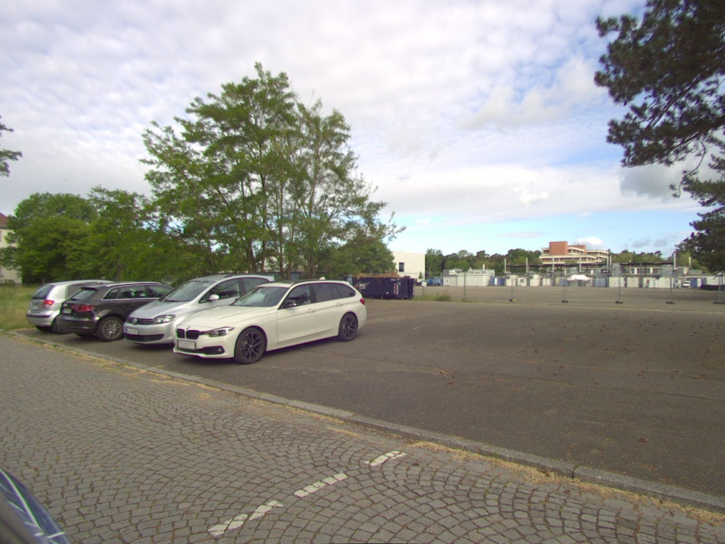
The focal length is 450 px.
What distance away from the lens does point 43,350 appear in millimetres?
10835

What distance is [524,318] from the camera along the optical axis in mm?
14503

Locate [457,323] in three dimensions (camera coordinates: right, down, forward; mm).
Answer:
(2820, 1489, 13308)

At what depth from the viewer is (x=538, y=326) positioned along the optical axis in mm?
12201

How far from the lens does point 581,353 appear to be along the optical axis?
8429mm

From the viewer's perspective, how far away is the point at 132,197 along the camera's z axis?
681 inches

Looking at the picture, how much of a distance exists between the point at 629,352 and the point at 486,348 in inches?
104

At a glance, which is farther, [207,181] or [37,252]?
[37,252]

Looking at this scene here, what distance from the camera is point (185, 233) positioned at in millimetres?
18778

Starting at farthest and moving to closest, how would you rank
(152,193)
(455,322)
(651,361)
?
(152,193)
(455,322)
(651,361)

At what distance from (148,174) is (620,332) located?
16.9 metres

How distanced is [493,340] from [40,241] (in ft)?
259

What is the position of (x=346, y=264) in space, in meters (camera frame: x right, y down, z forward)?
(-0.84, -0.38, 24.39)

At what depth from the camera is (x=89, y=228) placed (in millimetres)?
75219

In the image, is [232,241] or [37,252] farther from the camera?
[37,252]

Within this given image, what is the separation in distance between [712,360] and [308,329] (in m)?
7.34

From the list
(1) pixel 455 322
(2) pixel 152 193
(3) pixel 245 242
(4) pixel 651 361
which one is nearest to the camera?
(4) pixel 651 361

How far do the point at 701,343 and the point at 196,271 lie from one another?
53.7ft

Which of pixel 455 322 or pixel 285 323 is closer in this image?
pixel 285 323

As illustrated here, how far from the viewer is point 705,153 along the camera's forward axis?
360 inches

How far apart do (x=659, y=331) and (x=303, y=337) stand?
8550 millimetres

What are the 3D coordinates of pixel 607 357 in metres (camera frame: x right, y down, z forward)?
(4.43, 1.49, 8.02)

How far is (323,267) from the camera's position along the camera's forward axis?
23046 millimetres
